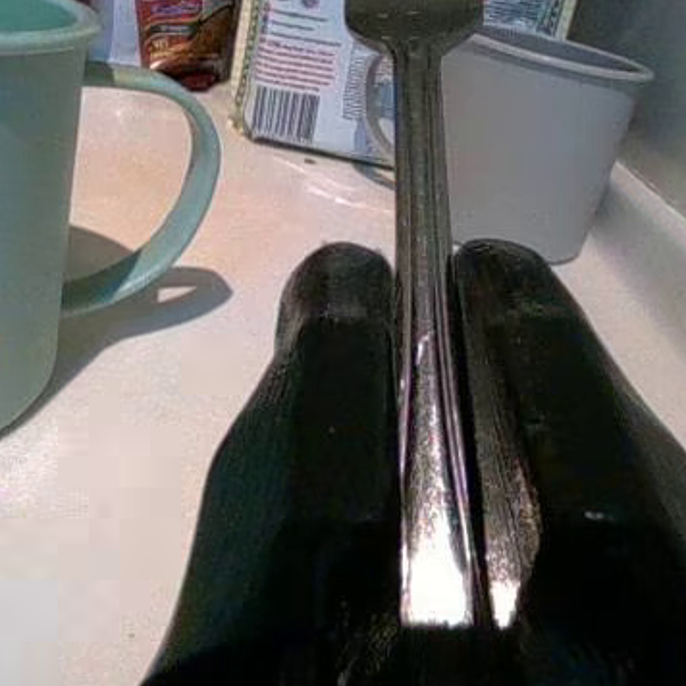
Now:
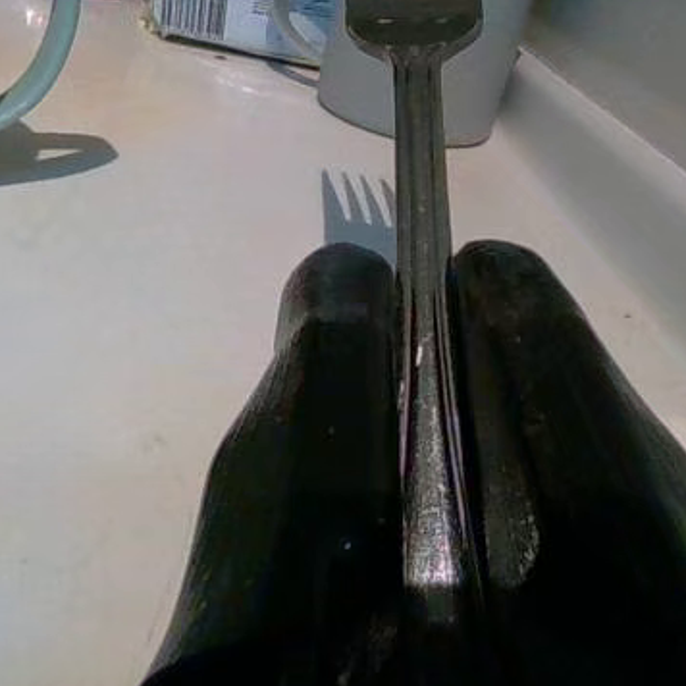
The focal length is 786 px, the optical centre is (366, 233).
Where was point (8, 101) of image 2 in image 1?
[144, 260]
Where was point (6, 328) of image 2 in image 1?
[159, 520]
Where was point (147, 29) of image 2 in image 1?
[236, 130]
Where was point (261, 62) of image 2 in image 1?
[348, 165]
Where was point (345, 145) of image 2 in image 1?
hidden
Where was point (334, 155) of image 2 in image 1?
hidden
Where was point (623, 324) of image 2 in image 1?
out of view
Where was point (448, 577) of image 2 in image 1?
moved
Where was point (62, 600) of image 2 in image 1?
out of view
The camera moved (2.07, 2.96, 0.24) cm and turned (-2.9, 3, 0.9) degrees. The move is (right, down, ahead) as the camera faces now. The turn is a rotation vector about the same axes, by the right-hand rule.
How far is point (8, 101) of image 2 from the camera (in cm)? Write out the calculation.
Match in image 1: (144, 260)
Lens distortion: small
Without the rotation = (144, 260) rotated by (2.9, -3, -0.9) degrees = (99, 224)
Shift in y = 224 - 101 = 123 px
Pixels from centre = 224 - 233 = -9 px
Depth = (focal length × move down - pixels from centre × move ahead) / shift = (786 × 2.96 - (-9) × 0.24) / 123 = (2326.56 - (-2.16)) / 123 = 2328.72 / 123 = 18.9 cm
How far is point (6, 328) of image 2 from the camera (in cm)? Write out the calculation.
Match in image 1: (159, 520)
Lens distortion: small
Without the rotation = (159, 520) rotated by (2.9, -3, -0.9) degrees = (123, 483)
Shift in y = 483 - 328 = 155 px
Pixels from centre = 483 - 233 = 250 px
Depth = (focal length × move down - pixels from centre × move ahead) / shift = (786 × 2.96 - 250 × 0.24) / 155 = (2326.56 - 60) / 155 = 2266.56 / 155 = 14.6 cm
